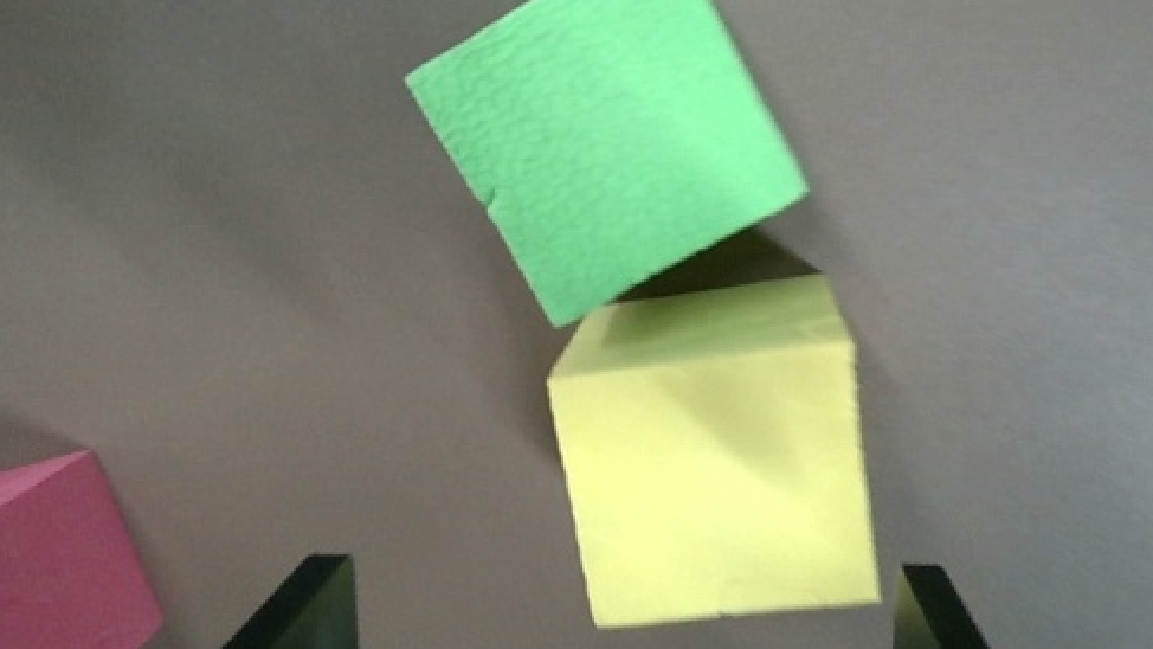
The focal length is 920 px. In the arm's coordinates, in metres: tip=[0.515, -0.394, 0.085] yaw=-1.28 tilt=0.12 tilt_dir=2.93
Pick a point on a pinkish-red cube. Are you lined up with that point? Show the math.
Pinkish-red cube: at (15, 583)
Spot straight below the gripper: (644, 527)
Gap right in the picture ≈ -0.166 m
Gap up in the picture ≈ -0.030 m
Picture right, in the arm's axes = (cos(yaw), sin(yaw)) = (cos(-1.28), sin(-1.28)) = (0.287, -0.958)
Picture up, in the arm's axes = (-sin(yaw), cos(yaw)) = (0.958, 0.287)
Move = gap right · picture right + gap up · picture up = -0.166 · (0.287, -0.958) + (-0.030) · (0.958, 0.287) = (-0.076, 0.150) m
Goal = tip + move = (0.515, -0.394) + (-0.076, 0.150) = (0.439, -0.244) m
Length of the move = √((-0.076)² + 0.150²) = 0.168 m
Lined up (within 0.02 m)? 0.168 ≥ 0.02, so no
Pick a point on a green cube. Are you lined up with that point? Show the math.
Green cube: at (607, 119)
Spot straight below the gripper: (644, 527)
Gap right in the picture ≈ -0.005 m
Gap up in the picture ≈ 0.086 m
Picture right, in the arm's axes = (cos(yaw), sin(yaw)) = (cos(-1.28), sin(-1.28)) = (0.287, -0.958)
Picture up, in the arm's axes = (-sin(yaw), cos(yaw)) = (0.958, 0.287)
Move = gap right · picture right + gap up · picture up = -0.005 · (0.287, -0.958) + 0.086 · (0.958, 0.287) = (0.081, 0.029) m
Goal = tip + move = (0.515, -0.394) + (0.081, 0.029) = (0.596, -0.365) m
Length of the move = √(0.081² + 0.029²) = 0.086 m
Lined up (within 0.02 m)? 0.086 ≥ 0.02, so no
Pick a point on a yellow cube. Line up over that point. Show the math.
Yellow cube: at (716, 448)
Spot straight below the gripper: (644, 527)
Gap right in the picture ≈ 0.016 m
Gap up in the picture ≈ 0.017 m
Picture right, in the arm's axes = (cos(yaw), sin(yaw)) = (cos(-1.28), sin(-1.28)) = (0.287, -0.958)
Picture up, in the arm's axes = (-sin(yaw), cos(yaw)) = (0.958, 0.287)
Move = gap right · picture right + gap up · picture up = 0.016 · (0.287, -0.958) + 0.017 · (0.958, 0.287) = (0.021, -0.010) m
Goal = tip + move = (0.515, -0.394) + (0.021, -0.010) = (0.536, -0.404) m
Length of the move = √(0.021² + (-0.010)²) = 0.023 m
Lined up before moving (within 0.02 m)? 0.023 ≥ 0.02, so no
